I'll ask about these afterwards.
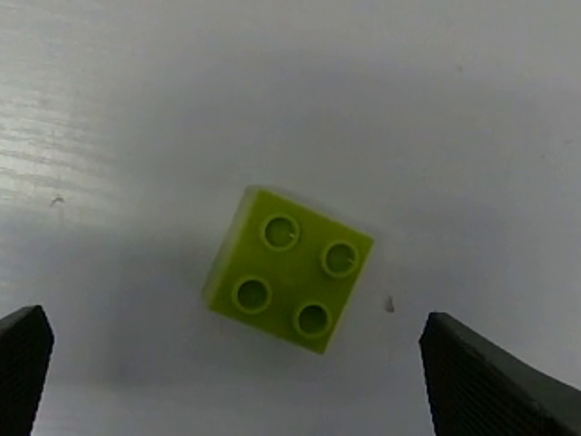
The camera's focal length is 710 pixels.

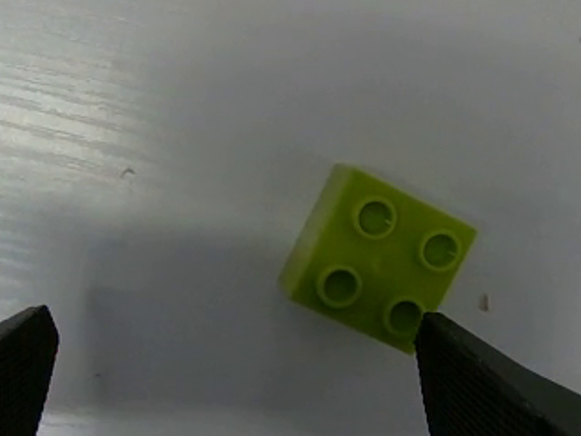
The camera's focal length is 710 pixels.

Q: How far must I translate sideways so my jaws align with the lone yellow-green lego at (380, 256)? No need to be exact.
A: right: 31 millimeters
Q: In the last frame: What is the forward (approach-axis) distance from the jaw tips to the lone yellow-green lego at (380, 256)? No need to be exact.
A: approximately 12 millimeters
